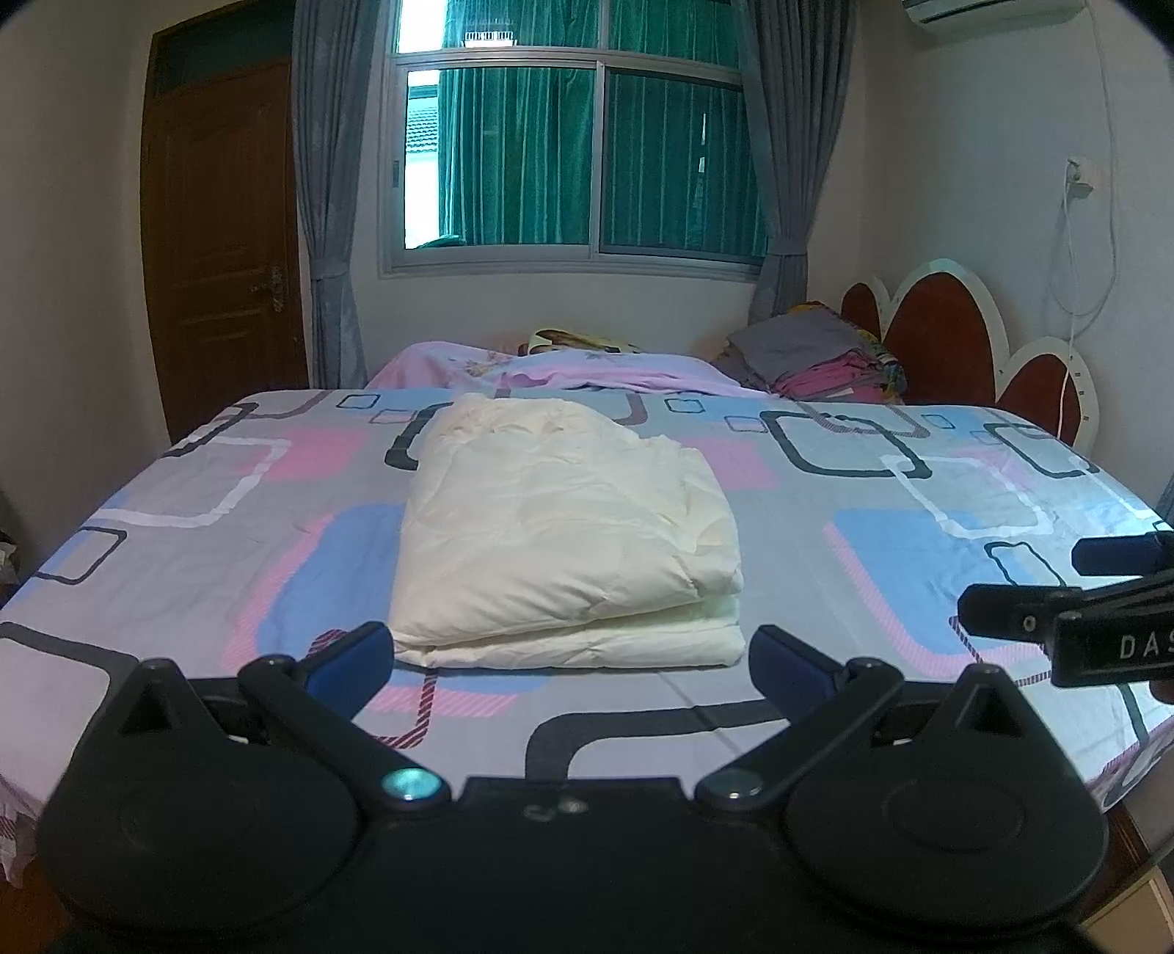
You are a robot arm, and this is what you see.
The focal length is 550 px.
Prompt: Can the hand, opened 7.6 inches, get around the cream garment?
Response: no

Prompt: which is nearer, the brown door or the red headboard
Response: the red headboard

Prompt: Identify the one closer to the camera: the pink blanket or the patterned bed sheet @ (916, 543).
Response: the patterned bed sheet

